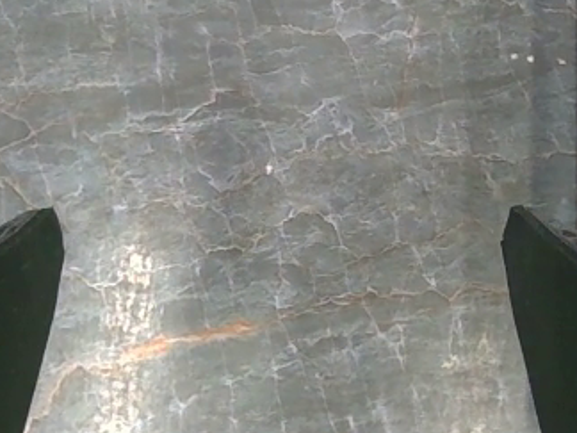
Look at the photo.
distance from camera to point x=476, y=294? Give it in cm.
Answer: 31.9
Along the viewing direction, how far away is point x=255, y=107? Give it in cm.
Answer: 31.9
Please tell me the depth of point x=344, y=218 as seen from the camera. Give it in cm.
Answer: 31.8
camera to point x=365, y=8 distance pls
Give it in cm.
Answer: 32.3
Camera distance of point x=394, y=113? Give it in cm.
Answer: 32.1
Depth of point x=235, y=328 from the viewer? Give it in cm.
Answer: 31.4
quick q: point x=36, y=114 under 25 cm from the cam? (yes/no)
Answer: no
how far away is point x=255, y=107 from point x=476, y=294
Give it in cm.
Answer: 11.8
